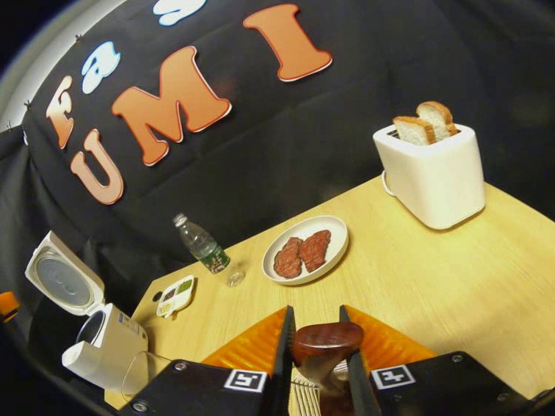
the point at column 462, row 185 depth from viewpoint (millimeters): 263
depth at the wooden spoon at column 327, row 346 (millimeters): 82
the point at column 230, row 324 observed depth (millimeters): 439
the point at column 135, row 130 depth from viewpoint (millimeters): 677
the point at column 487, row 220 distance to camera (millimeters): 268
